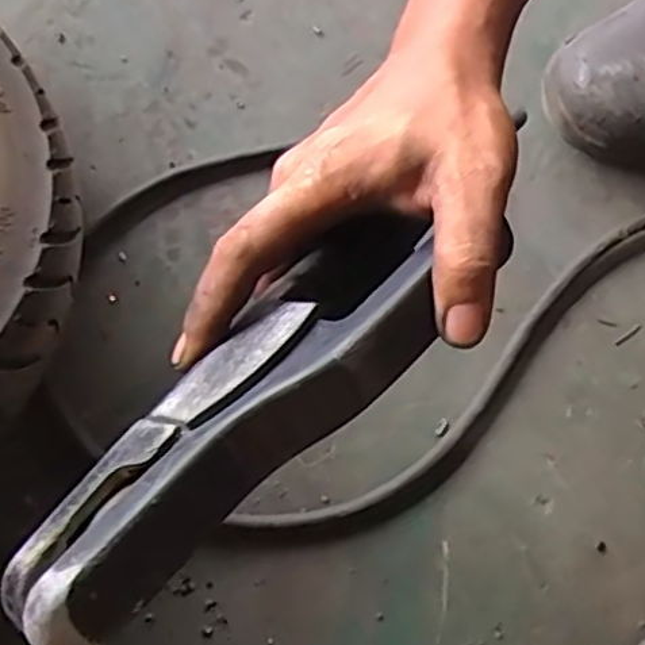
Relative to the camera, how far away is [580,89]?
0.496 meters

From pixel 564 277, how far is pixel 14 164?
34.7 centimetres

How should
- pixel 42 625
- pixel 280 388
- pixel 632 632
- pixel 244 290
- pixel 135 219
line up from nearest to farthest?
pixel 42 625
pixel 280 388
pixel 244 290
pixel 632 632
pixel 135 219

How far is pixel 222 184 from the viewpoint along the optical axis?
54.4 centimetres

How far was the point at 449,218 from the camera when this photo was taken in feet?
0.893

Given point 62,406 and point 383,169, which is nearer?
point 383,169

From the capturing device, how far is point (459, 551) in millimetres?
499

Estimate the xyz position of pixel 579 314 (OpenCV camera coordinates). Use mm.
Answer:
(169, -6, 523)

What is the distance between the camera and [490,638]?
489 mm

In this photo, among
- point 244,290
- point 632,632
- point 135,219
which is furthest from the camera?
point 135,219

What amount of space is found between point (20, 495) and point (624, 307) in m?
0.402

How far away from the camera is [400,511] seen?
19.81 inches

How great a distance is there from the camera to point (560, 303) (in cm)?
52.2

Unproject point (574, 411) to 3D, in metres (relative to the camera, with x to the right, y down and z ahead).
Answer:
(0.160, 0.055, 0.512)

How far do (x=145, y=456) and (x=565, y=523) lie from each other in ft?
1.088

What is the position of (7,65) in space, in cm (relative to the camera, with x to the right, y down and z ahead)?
(-19.3, -15.8, 47.9)

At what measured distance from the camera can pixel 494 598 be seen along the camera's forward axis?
49.4 cm

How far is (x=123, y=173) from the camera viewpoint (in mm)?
548

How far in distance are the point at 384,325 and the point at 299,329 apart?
2.9 centimetres

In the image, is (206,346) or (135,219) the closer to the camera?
(206,346)

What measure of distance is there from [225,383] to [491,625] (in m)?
0.307

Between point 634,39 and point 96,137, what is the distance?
371 mm

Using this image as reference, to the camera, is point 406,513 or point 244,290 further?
point 406,513
